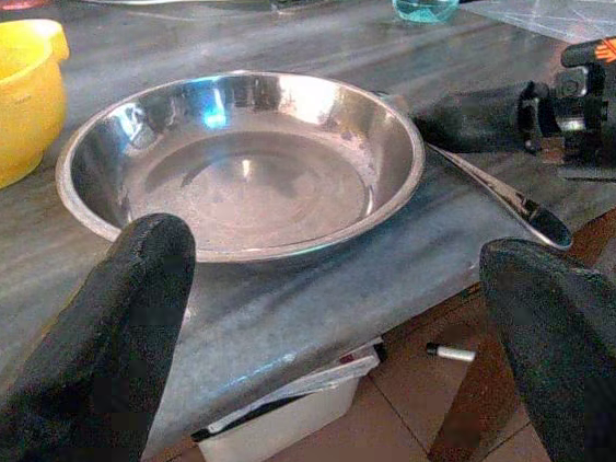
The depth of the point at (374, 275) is 18.0 cm.
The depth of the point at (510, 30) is 44.6 cm.
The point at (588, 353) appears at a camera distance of 6.6 cm.
